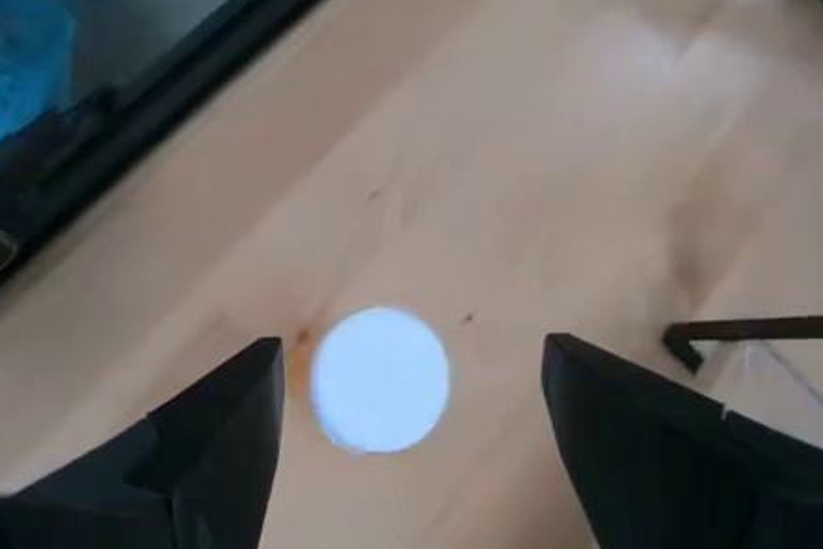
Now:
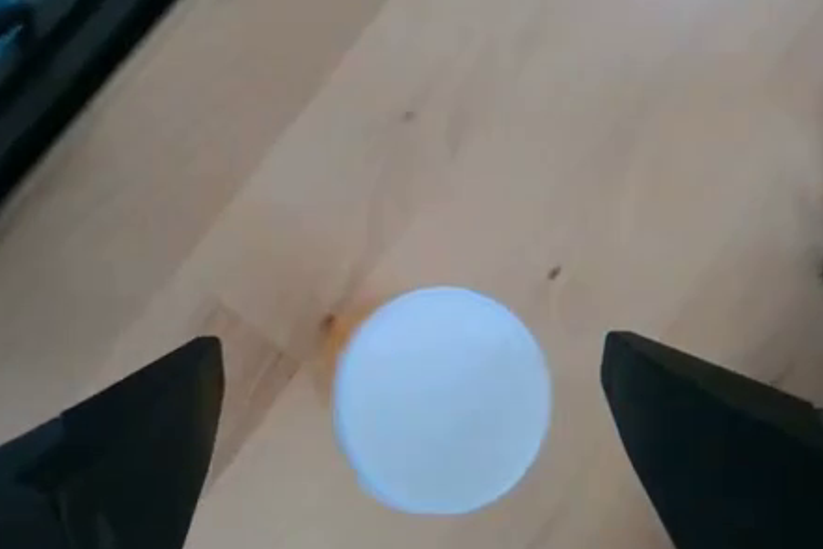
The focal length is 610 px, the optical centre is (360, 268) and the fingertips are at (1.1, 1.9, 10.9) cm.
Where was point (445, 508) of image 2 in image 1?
[379, 448]
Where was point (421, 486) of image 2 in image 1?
[365, 433]
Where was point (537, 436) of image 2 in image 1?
[438, 410]
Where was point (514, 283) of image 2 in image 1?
[440, 320]
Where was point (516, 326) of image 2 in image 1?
[437, 346]
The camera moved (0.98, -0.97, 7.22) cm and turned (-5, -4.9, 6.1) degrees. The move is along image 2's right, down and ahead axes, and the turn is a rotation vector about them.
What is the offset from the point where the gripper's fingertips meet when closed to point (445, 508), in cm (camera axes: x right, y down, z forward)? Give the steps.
In image 1: (379, 448)
Lens distortion: small
With the camera's turn undone = (379, 448) rotated by (5, 4.9, -6.1) degrees = (446, 387)
Shift in y = 387 − 508 = -121 px
Pixels from centre = 387 − 268 = 119 px
Depth = (focal length × move down − pixels from centre × move ahead) / shift = (610 × (-0.97) − 119 × 7.22) / (-121) = (-591.7 − 859.18) / (-121) = -1450.88 / (-121) = 12.0 cm
Right of the camera = (x − centre x) × depth / focal length = (445 − 360) × 12.0 / 610 = 1.7 cm
Down from the camera = (y − centre y) × depth / focal length = (508 − 268) × 12.0 / 610 = 4.7 cm
From the fingertips = (right, down, depth) − fingertips = (1.7, 4.7, 12.0) − (1.1, 1.9, 10.9) = (0.6, 2.8, 1.1) cm
Would closing now pinch that exact spot? no
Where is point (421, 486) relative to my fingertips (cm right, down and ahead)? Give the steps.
In image 1: (365, 433)
Lens distortion: small
With the camera's turn undone = (365, 433) rotated by (5, 4.9, -6.1) degrees = (431, 374)
Shift in y = 374 − 486 = -112 px
Pixels from centre = 374 − 268 = 106 px
Depth = (focal length × move down − pixels from centre × move ahead) / shift = (610 × (-0.97) − 106 × 7.22) / (-112) = (-591.7 − 765.32) / (-112) = -1357.02 / (-112) = 12.1 cm
Right of the camera = (x − centre x) × depth / focal length = (421 − 360) × 12.1 / 610 = 1.2 cm
Down from the camera = (y − centre y) × depth / focal length = (486 − 268) × 12.1 / 610 = 4.3 cm
From the fingertips = (right, down, depth) − fingertips = (1.2, 4.3, 12.1) − (1.1, 1.9, 10.9) = (0.1, 2.4, 1.2) cm
Would closing now pinch that exact spot? no
